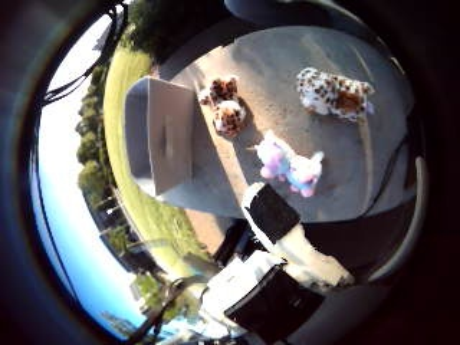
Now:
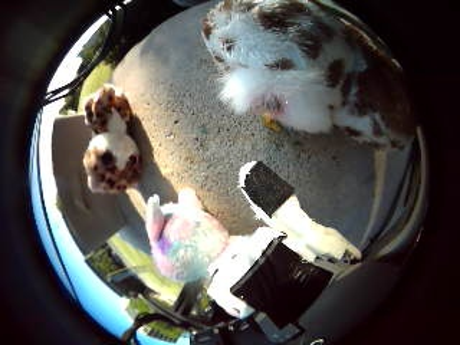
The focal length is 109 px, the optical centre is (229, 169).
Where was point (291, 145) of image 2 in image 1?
[318, 120]
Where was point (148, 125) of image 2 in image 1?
[252, 104]
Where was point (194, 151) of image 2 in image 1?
[279, 119]
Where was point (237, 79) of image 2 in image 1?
[307, 99]
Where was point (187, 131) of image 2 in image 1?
[277, 110]
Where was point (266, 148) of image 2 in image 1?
[309, 120]
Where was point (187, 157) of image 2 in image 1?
[275, 121]
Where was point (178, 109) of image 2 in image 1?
[273, 100]
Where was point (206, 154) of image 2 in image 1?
[285, 120]
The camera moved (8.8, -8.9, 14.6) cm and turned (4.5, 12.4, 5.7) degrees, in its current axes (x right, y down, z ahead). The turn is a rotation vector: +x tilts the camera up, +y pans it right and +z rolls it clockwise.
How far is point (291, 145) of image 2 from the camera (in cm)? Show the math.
In image 1: (318, 120)
Lens distortion: too large to triangulate
Depth ≈ 8.5 cm
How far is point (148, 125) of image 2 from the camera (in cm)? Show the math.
In image 1: (252, 104)
Lens distortion: too large to triangulate
Depth ≈ 11.3 cm
